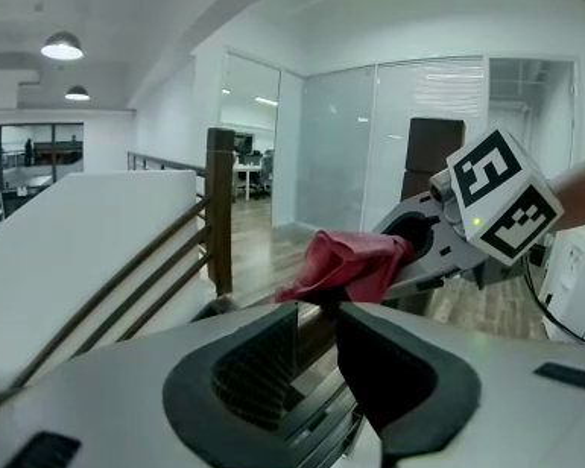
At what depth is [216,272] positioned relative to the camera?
6.158 ft

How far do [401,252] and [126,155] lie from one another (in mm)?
7848

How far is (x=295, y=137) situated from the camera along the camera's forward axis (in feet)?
11.294

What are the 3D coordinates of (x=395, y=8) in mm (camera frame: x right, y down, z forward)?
(1216, -2764, 1808)

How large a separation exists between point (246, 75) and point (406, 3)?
7.712 feet

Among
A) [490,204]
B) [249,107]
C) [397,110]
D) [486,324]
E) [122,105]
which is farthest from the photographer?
[122,105]

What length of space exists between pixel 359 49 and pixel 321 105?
99.1 centimetres

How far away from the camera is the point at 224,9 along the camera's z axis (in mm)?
1202

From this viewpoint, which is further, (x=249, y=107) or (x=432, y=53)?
(x=249, y=107)

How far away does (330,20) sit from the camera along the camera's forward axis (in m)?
2.481

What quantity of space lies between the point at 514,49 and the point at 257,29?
3.131m

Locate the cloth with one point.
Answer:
[342, 259]

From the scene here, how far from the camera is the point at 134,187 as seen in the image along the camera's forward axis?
4.517ft

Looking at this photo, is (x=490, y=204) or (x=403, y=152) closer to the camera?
(x=490, y=204)

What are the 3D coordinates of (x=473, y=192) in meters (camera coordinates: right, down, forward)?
(0.139, -0.028, 0.144)

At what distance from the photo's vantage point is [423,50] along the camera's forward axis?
1816 millimetres

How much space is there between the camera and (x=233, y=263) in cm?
256.9

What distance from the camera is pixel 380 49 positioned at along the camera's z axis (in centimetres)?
215.1
